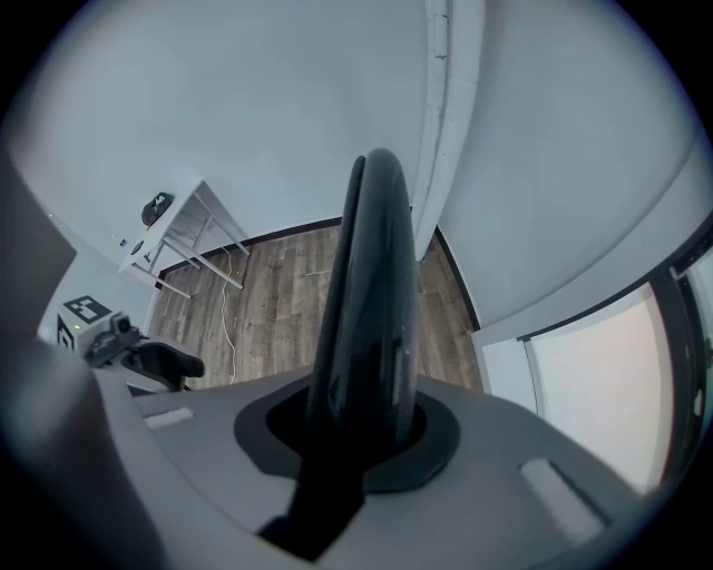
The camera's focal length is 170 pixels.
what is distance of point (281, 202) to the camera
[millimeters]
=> approx. 1187 millimeters
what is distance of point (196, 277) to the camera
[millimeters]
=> approx. 1523 millimeters
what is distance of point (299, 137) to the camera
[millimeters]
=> approx. 795 millimeters
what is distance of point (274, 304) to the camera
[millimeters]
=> approx. 1211 millimeters
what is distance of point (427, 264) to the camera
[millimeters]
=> approx. 1167 millimeters
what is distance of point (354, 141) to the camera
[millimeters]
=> approx. 857 millimeters
